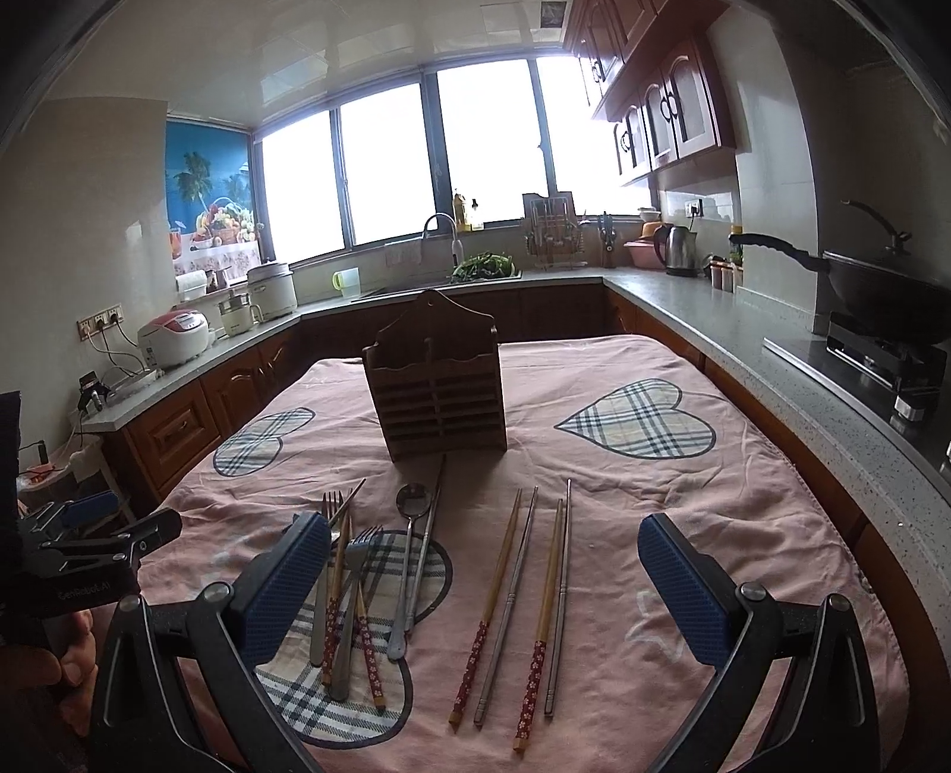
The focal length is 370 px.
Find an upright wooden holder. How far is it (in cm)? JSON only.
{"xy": [437, 392], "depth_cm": 39.9}
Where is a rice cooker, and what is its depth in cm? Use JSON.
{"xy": [176, 339], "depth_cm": 102.0}
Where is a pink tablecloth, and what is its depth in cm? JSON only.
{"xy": [594, 469], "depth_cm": 36.6}
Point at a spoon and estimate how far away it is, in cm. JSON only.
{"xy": [411, 513], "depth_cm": 33.5}
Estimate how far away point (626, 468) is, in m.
0.358
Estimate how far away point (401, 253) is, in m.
1.973
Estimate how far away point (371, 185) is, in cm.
200.2
